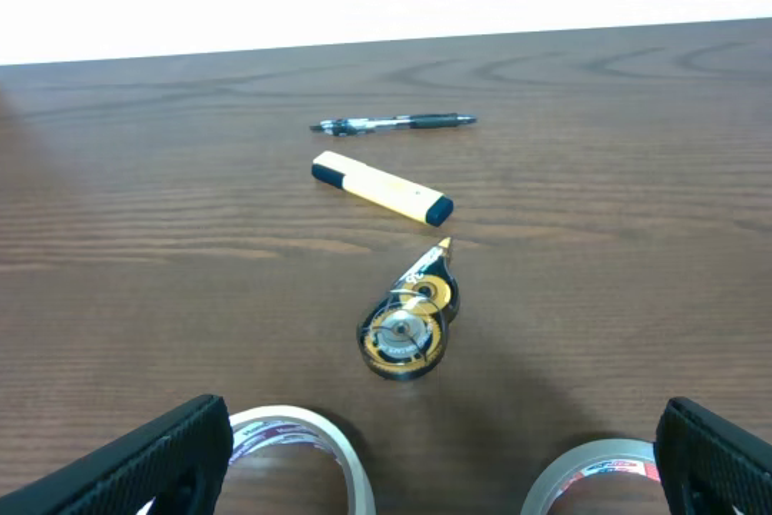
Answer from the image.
> Would you say the yellow highlighter is less than 50 centimetres from the gripper's fingertips?
Yes.
> The tape roll at (602, 457) within 7 centimetres of the fingers' ends?
No.
